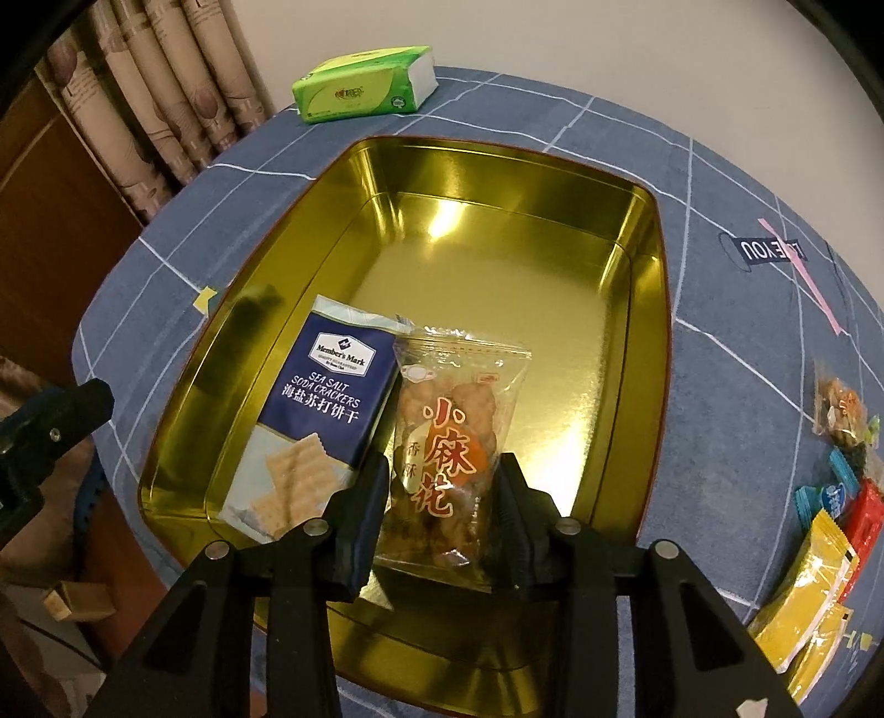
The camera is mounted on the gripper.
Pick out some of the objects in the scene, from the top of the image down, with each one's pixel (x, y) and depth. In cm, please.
gold metal tray: [562, 259], 17.6 cm
clear snack packet: [458, 392], 12.2 cm
blue cracker packet: [315, 426], 13.4 cm

